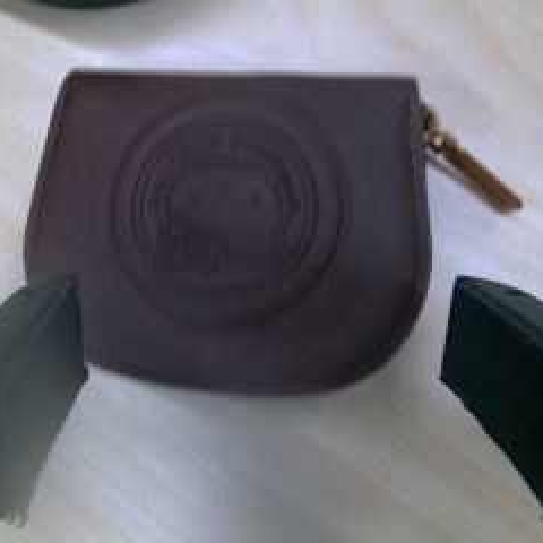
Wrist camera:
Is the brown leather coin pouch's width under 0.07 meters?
No
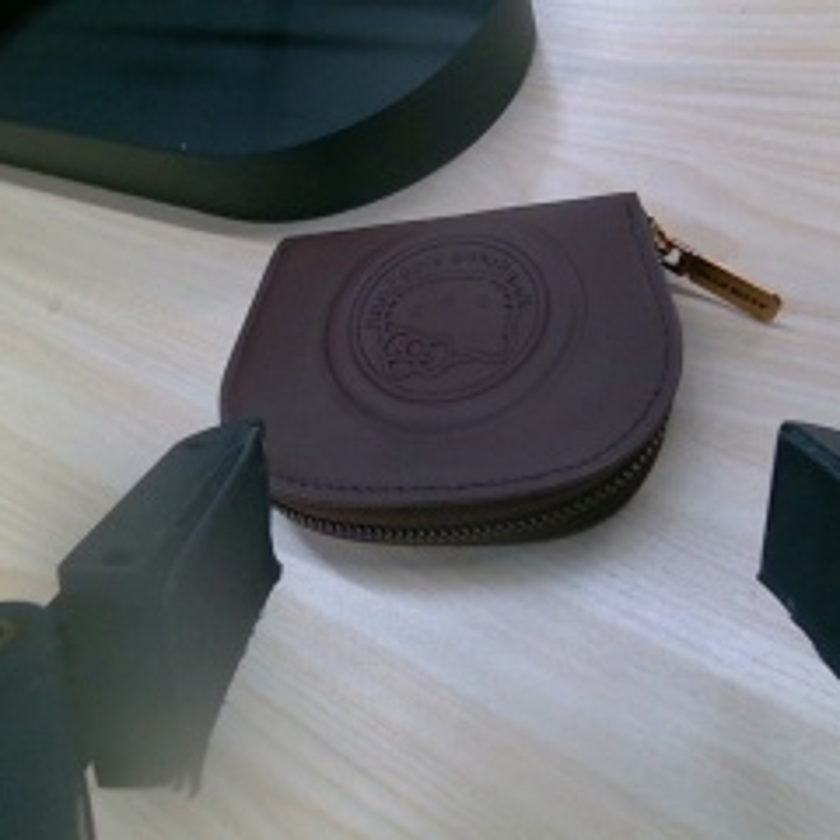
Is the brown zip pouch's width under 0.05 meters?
No
